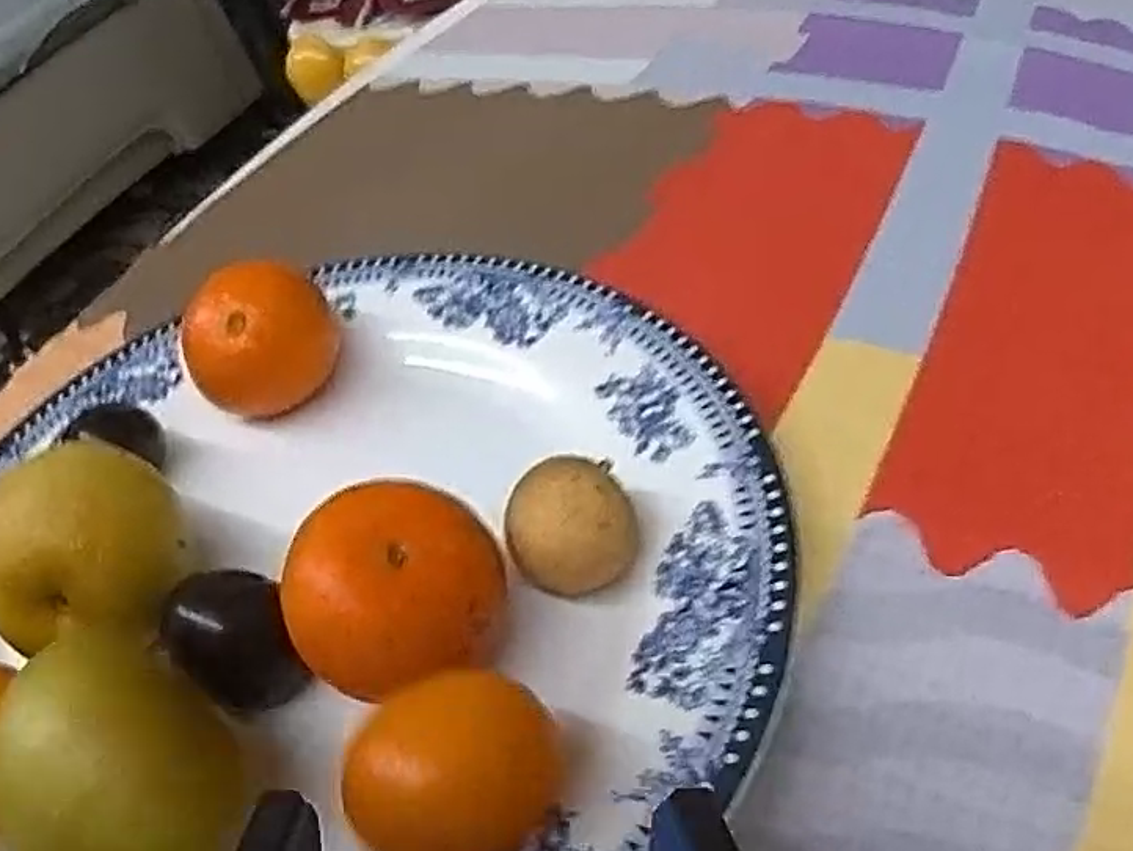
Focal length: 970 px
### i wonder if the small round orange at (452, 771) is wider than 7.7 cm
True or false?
False

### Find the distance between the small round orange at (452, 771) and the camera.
14.4 cm

